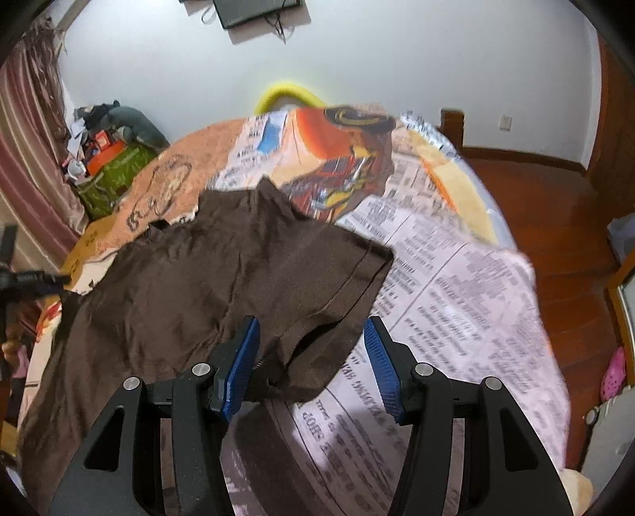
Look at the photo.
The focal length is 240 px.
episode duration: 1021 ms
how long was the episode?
The episode lasted 1021 ms.
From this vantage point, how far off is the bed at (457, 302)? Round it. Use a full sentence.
Measured from the camera, the bed at (457, 302) is 4 inches away.
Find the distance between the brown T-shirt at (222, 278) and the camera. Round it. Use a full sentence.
The range from the camera to the brown T-shirt at (222, 278) is 7 inches.
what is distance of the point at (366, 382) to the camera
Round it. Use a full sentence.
From the viewpoint of this photo, the point at (366, 382) is 4 inches away.
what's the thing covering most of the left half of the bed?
A crumpled brown garment
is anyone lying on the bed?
No, nobody is lying on it.
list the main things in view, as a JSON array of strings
["bed", "printed bedsheet", "brown garment", "black gripper jaws with blue pads", "curtain", "green bin or bag with items piled in it", "yellow curved object", "wall outlet", "wooden floor", "pink object on the floor"]
